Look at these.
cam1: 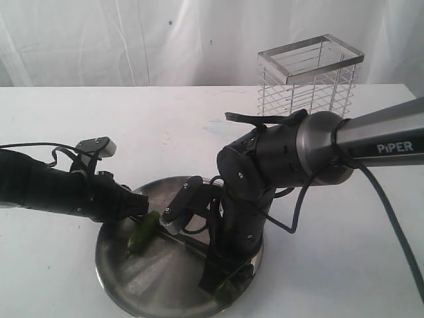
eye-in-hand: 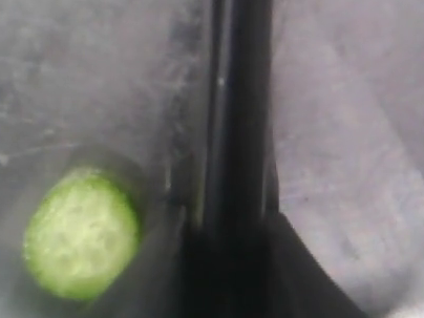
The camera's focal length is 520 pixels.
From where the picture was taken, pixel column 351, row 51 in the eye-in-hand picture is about 107 millimetres away.
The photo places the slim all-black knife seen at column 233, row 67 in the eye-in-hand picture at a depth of 104 millimetres.
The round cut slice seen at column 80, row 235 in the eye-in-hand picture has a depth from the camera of 111 millimetres.
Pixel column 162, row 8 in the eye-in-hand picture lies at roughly 105 millimetres from the camera.
